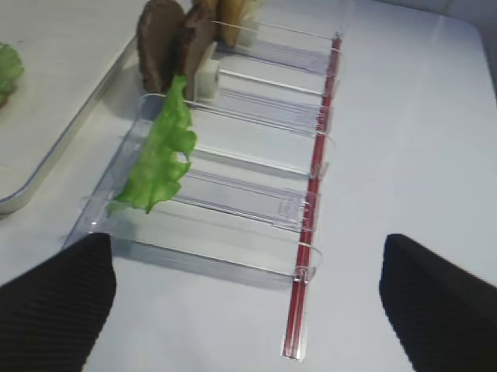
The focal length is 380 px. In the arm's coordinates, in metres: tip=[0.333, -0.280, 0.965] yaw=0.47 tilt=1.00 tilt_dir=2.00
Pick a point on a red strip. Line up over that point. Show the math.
Red strip: at (306, 234)
Spot straight below the gripper: (231, 367)
Gap right in the picture ≈ 0.060 m
Gap up in the picture ≈ 0.103 m
Picture right, in the arm's axes = (cos(yaw), sin(yaw)) = (cos(0.47), sin(0.47)) = (0.892, 0.453)
Picture up, in the arm's axes = (-sin(yaw), cos(yaw)) = (-0.453, 0.892)
Move = gap right × picture right + gap up × picture up = 0.060 × (0.892, 0.453) + 0.103 × (-0.453, 0.892) = (0.007, 0.119) m
New position = tip + move = (0.333, -0.280) + (0.007, 0.119) = (0.340, -0.161) m
Length of the move = √(0.007² + 0.119²) = 0.119 m
Already lined up (within 0.02 m)? 0.119 ≥ 0.02, so no
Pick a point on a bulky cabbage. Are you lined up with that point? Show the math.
Bulky cabbage: at (159, 155)
Spot straight below the gripper: (231, 367)
Gap right in the picture ≈ -0.056 m
Gap up in the picture ≈ 0.122 m
Picture right, in the arm's axes = (cos(yaw), sin(yaw)) = (cos(0.47), sin(0.47)) = (0.892, 0.453)
Picture up, in the arm's axes = (-sin(yaw), cos(yaw)) = (-0.453, 0.892)
Move = gap right × picture right + gap up × picture up = -0.056 × (0.892, 0.453) + 0.122 × (-0.453, 0.892) = (-0.105, 0.083) m
New position = tip + move = (0.333, -0.280) + (-0.105, 0.083) = (0.228, -0.197) m
Length of the move = √((-0.105)² + 0.083²) = 0.134 m
Lined up (within 0.02 m)? 0.134 ≥ 0.02, so no
